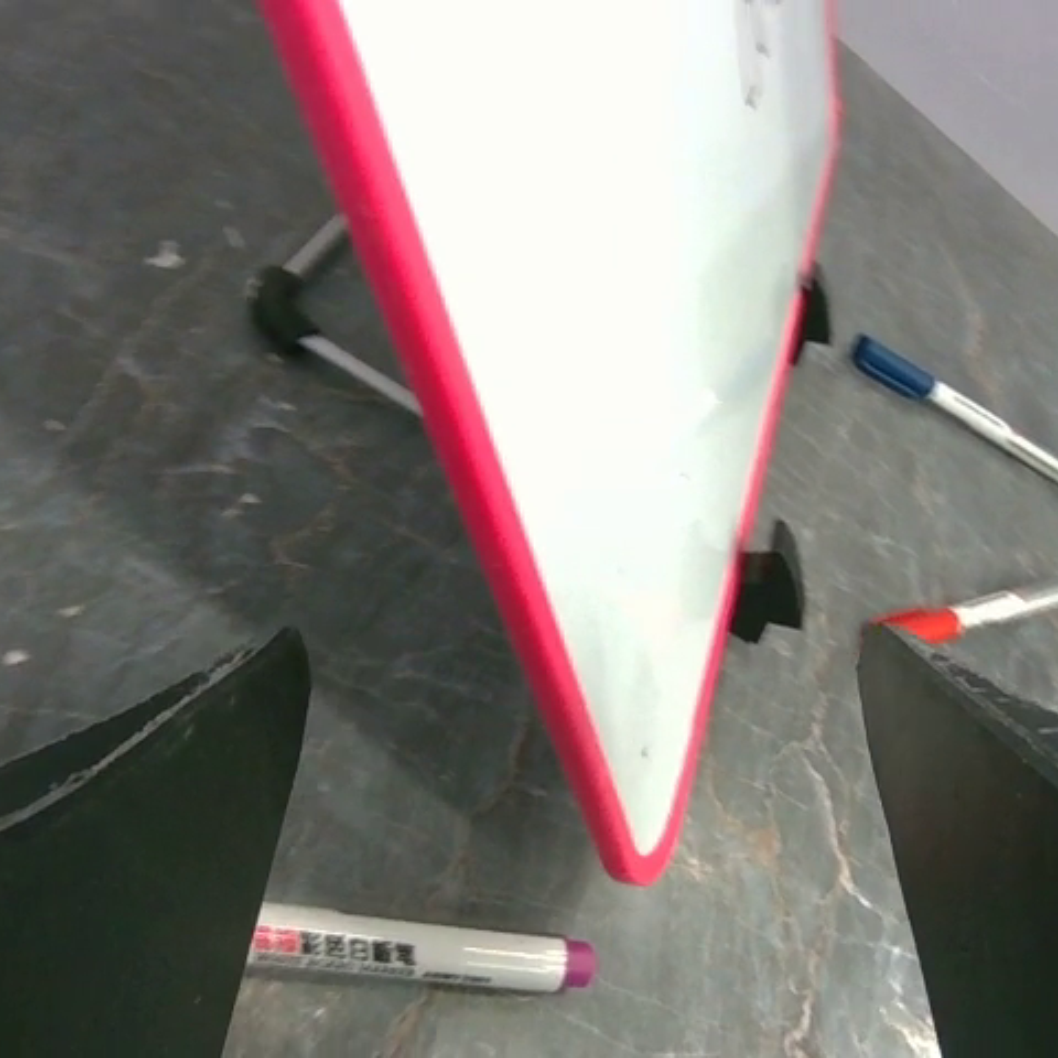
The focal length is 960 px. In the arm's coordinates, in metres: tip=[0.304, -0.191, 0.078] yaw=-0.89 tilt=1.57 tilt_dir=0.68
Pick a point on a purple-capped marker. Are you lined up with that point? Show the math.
Purple-capped marker: at (406, 955)
Spot straight below the gripper: (578, 657)
Gap right in the picture ≈ -0.003 m
Gap up in the picture ≈ -0.029 m
Picture right, in the arm's axes = (cos(yaw), sin(yaw)) = (cos(-0.89), sin(-0.89)) = (0.629, -0.777)
Picture up, in the arm's axes = (-sin(yaw), cos(yaw)) = (0.777, 0.629)
Move = gap right · picture right + gap up · picture up = -0.003 · (0.629, -0.777) + (-0.029) · (0.777, 0.629) = (-0.024, -0.016) m
Target = tip + move = (0.304, -0.191) + (-0.024, -0.016) = (0.280, -0.207) m
Distance to move = √((-0.024)² + (-0.016)²) = 0.029 m
Lined up (within 0.02 m)? 0.029 ≥ 0.02, so no
